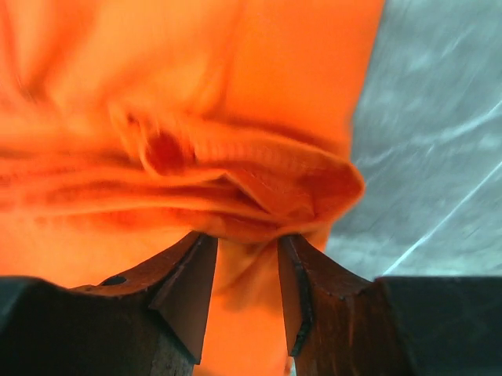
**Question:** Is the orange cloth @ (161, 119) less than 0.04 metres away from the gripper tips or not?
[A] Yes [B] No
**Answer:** B

